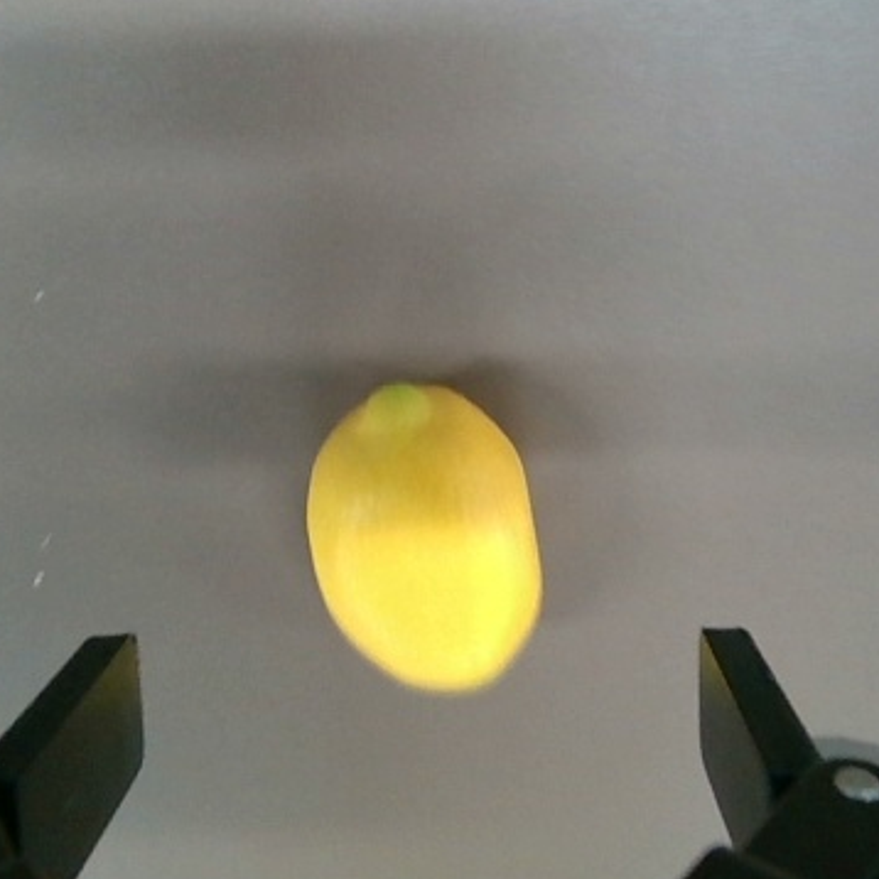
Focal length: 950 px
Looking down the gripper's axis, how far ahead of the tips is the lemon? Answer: 7.5 centimeters
